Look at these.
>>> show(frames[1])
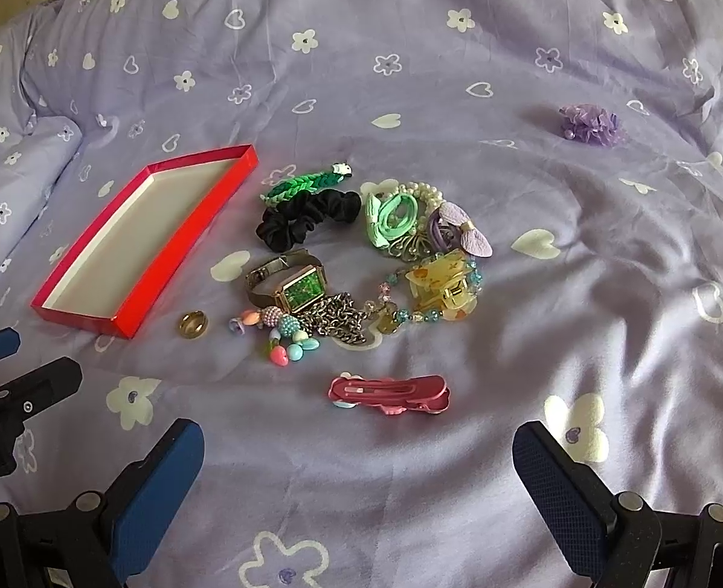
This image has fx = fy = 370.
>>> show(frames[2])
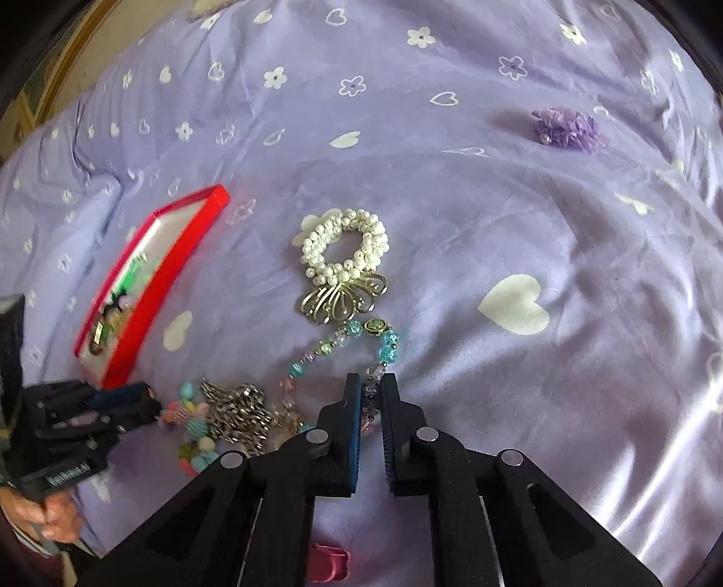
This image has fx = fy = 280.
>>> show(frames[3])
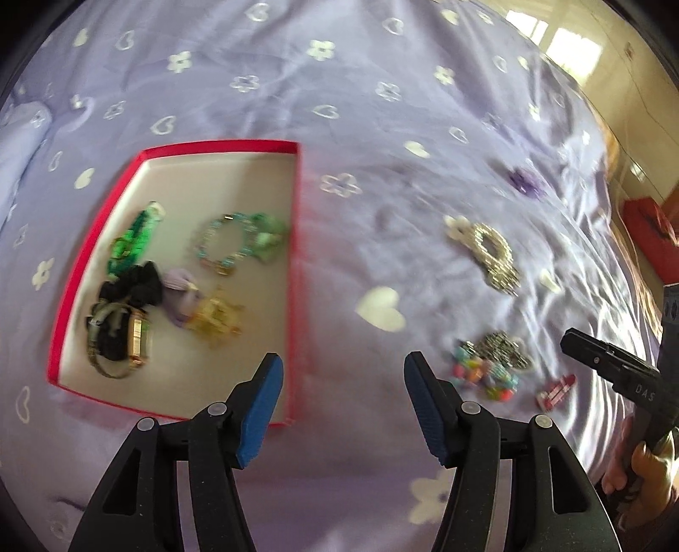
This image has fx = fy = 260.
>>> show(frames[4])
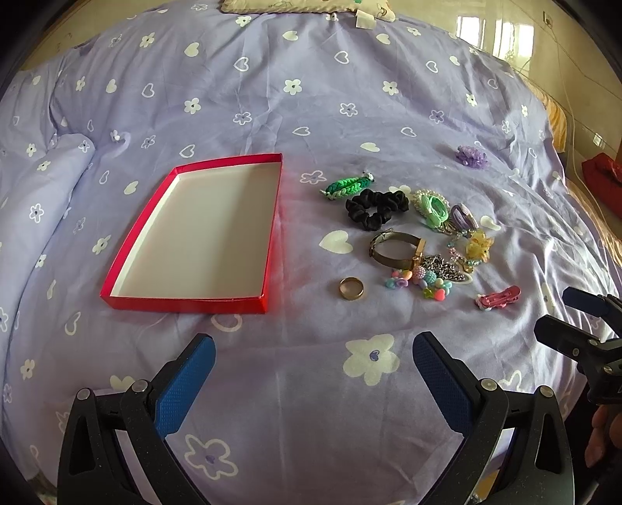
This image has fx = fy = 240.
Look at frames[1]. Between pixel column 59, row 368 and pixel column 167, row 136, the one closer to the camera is pixel column 59, row 368.
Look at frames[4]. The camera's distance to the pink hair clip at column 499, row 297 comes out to 0.191 meters.
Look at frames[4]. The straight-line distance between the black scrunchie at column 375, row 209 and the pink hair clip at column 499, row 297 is 0.184 meters.
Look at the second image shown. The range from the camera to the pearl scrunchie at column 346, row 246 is 0.178 meters.
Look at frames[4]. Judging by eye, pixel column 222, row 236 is 0.289 meters from the camera.
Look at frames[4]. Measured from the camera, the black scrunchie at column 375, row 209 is 0.294 meters away.
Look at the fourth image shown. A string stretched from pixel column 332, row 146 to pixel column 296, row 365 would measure 0.390 meters.
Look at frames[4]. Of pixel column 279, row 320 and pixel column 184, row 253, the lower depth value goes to pixel column 279, row 320.
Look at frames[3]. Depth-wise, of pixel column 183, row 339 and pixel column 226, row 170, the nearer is pixel column 183, row 339.
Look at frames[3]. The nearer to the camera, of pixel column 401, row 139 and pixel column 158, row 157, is pixel column 158, row 157.
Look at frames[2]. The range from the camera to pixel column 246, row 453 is 0.117 meters.
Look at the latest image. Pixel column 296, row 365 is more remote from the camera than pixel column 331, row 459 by 0.041 meters.
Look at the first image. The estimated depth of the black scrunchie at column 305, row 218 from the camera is 0.294 meters.
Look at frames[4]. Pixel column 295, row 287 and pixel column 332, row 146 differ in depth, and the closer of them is pixel column 295, row 287.
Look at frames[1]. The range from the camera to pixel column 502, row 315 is 0.211 meters.
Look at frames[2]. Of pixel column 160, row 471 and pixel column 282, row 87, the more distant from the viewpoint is pixel column 282, row 87.
